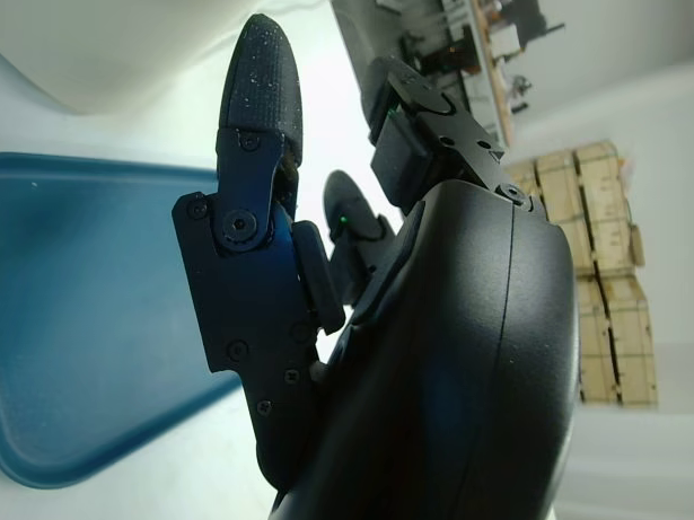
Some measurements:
Prompt: How far away does pixel (148, 411) sit from the point where this was shot?
Response: Approx. 0.21 m

Prompt: How far away does pixel (682, 15) sit from the point where this was shot?
Response: Approx. 2.63 m

Prompt: How far away does pixel (643, 355) sit from the point where this was shot?
Response: Approx. 2.66 m

Prompt: How far away does pixel (430, 51) sit from the point where this was shot?
Response: Approx. 2.89 m

